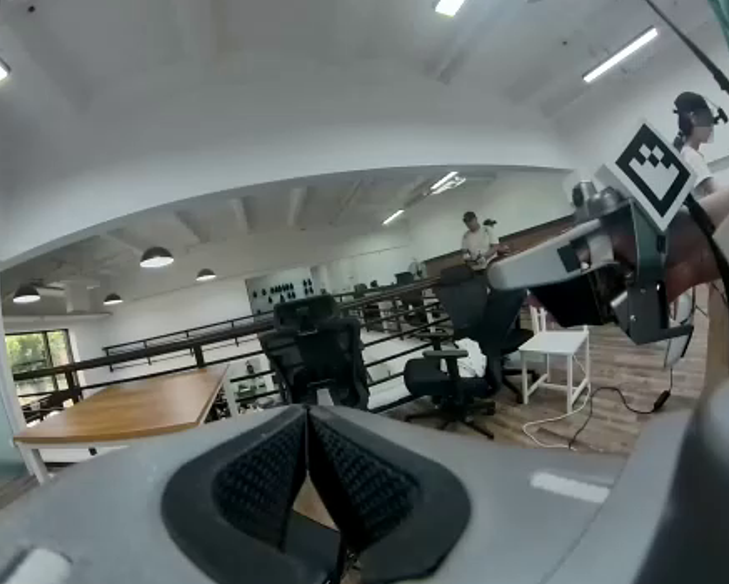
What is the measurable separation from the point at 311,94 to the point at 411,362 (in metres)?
2.714

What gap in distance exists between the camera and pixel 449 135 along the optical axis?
2.802 metres

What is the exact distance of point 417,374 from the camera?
5.284 feet

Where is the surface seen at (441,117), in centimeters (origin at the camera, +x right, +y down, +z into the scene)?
(104.1, -212.4, 277.4)

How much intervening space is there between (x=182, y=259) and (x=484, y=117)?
7.084 m

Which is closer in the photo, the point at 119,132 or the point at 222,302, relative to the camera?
the point at 119,132

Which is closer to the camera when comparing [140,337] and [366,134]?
[366,134]

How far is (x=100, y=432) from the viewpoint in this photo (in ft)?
1.880

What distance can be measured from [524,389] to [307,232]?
611.6cm

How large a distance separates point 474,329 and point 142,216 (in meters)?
2.883

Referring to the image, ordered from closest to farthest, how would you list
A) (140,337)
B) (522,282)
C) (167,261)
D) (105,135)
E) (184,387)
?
1. (522,282)
2. (184,387)
3. (105,135)
4. (167,261)
5. (140,337)

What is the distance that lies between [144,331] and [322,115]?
681.4cm

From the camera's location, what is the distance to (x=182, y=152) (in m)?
1.685

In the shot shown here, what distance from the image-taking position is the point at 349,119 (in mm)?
2299

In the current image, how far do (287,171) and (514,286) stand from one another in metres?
2.287

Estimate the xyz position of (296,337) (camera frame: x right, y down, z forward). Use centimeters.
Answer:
(-33.8, 23.5, 121.9)

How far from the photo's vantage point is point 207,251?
5670mm

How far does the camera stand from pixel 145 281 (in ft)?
16.314

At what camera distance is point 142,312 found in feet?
16.533

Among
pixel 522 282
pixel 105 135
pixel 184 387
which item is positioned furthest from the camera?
pixel 105 135

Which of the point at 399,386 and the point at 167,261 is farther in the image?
the point at 167,261

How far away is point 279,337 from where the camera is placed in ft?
3.986

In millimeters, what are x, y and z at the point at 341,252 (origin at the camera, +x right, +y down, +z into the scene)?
(-635, -1102, 6960)
